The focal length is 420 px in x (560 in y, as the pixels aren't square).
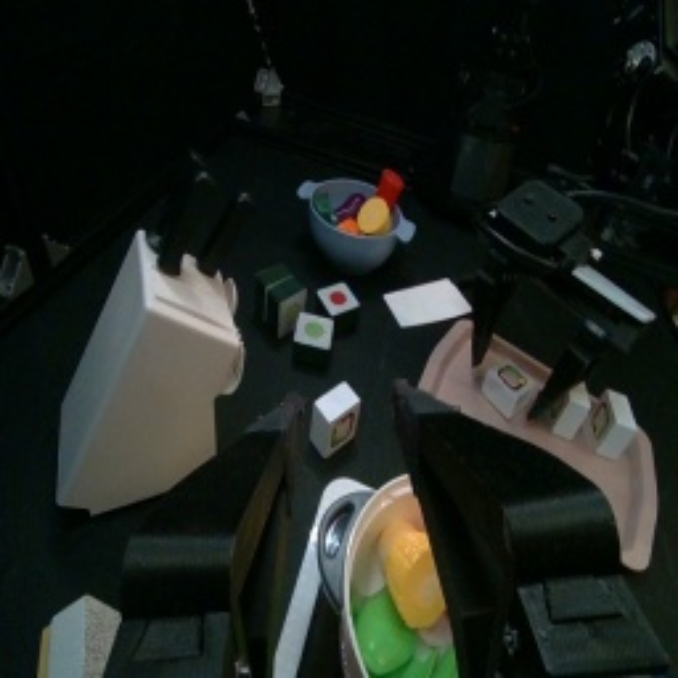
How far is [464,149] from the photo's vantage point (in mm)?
681

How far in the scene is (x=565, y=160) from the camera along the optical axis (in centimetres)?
86.7

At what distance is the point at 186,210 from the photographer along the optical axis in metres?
0.267
